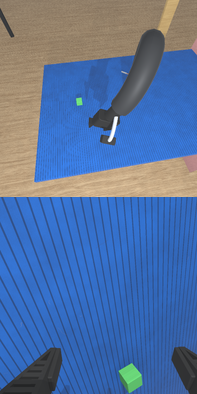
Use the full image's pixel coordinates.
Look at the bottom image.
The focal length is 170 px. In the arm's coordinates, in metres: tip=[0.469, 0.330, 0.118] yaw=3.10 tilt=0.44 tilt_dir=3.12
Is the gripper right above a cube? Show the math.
Cube: at (130, 377)
Where the gripper would land: (59, 279)
Gap right in the picture ≈ 0.109 m
Gap up in the picture ≈ -0.213 m
Picture right, in the arm's axes = (cos(yaw), sin(yaw)) = (cos(3.10), sin(3.10)) = (-0.999, 0.042)
Picture up, in the arm's axes = (-sin(yaw), cos(yaw)) = (-0.042, -0.999)
Move = gap right × picture right + gap up × picture up = 0.109 × (-0.999, 0.042) + (-0.213) × (-0.042, -0.999) = (-0.100, 0.217) m
Goal = tip + move = (0.469, 0.330) + (-0.100, 0.217) = (0.369, 0.547) m
Distance to move = √((-0.100)² + 0.217²) = 0.239 m
Lined up (within 0.02 m)? 0.239 ≥ 0.02, so no
